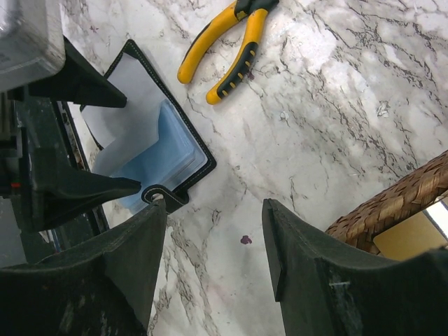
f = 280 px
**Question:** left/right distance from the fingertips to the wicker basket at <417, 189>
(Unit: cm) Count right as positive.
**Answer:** +8.7

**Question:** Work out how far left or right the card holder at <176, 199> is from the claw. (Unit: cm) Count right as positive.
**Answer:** -3.6

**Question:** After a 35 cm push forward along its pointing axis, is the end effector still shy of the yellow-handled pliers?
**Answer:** No

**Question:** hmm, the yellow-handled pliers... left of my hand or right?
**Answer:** right

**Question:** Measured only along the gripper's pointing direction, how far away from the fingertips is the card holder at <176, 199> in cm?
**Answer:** 5.0

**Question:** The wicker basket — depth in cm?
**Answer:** 11.5

